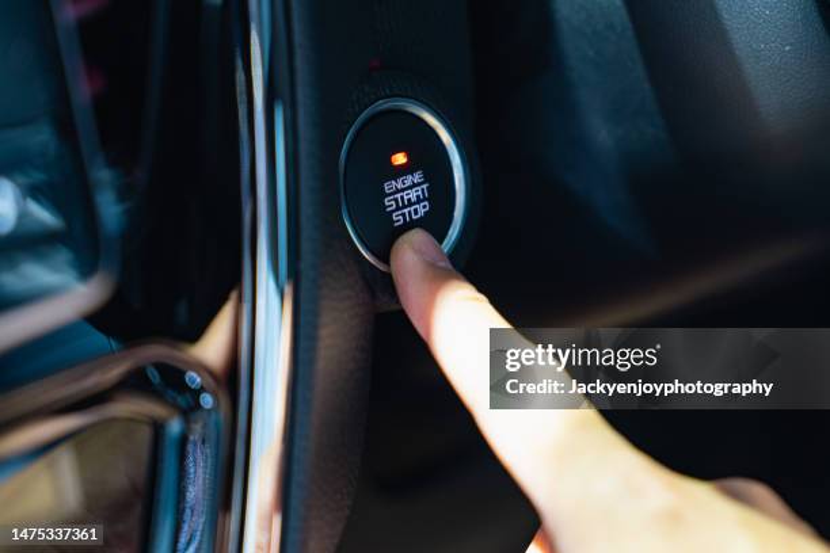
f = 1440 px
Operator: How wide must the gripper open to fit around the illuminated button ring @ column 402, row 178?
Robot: roughly 3.5 centimetres
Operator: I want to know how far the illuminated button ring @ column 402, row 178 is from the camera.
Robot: roughly 29.3 centimetres
